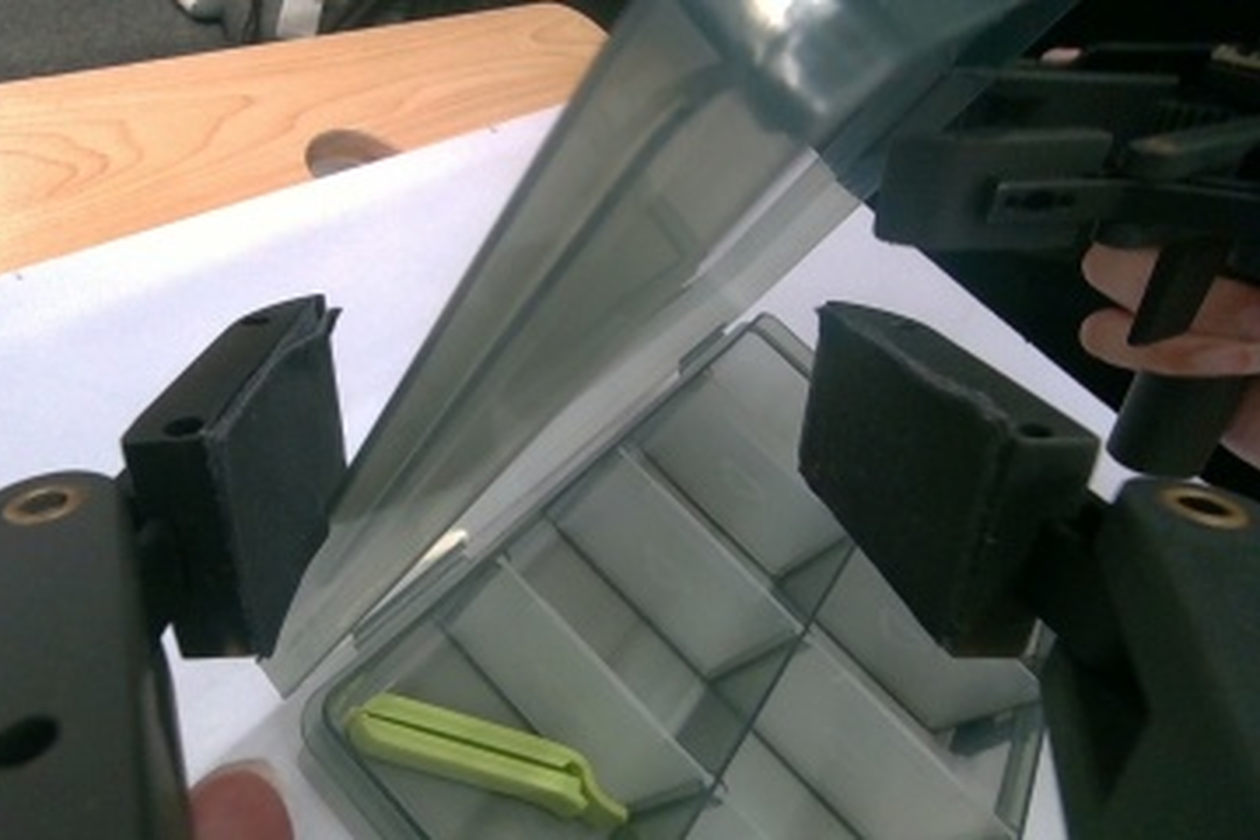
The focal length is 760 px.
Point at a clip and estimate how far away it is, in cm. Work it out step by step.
Pixel: (407, 733)
Opposite edges: (353, 714), (606, 794)
Size in pixels = sqrt((606 - 353)**2 + (794 - 714)**2) = 265 px
True size ~ 6.0 cm
Depth = focal length * true size / size in pixels = 760 * 6.0 / 265 = 17.2 cm
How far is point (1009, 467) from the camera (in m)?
0.070
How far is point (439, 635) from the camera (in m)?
0.191
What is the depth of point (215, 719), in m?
0.163
